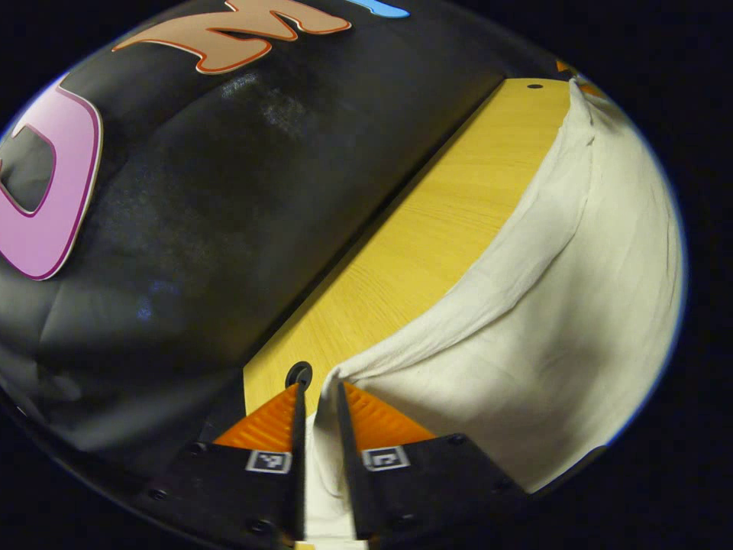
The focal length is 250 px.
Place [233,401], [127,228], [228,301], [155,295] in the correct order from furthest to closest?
[233,401]
[228,301]
[155,295]
[127,228]

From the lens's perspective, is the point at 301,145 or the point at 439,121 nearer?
the point at 301,145

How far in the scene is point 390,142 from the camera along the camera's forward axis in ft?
1.03

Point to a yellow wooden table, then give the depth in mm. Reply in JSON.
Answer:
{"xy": [441, 229], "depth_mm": 278}

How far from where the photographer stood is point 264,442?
0.07 metres

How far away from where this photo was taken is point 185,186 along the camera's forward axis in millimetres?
186

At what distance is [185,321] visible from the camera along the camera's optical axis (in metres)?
0.24

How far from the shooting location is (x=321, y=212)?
30.2 cm

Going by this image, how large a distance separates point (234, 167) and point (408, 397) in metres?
0.29

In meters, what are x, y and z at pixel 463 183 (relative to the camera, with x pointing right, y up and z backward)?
(0.138, 0.140, -0.298)

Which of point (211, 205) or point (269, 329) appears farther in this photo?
point (269, 329)

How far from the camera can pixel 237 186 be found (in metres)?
0.22

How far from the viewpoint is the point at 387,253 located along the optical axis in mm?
316

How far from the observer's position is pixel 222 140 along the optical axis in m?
0.19

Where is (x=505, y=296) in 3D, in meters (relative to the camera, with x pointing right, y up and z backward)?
(0.108, -0.018, -0.165)

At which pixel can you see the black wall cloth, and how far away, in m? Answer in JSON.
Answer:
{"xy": [228, 229], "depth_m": 0.236}

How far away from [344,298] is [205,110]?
313 mm

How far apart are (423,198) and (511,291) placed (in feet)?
0.73

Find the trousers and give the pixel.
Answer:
[563,305]

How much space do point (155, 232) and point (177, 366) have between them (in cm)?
22.6
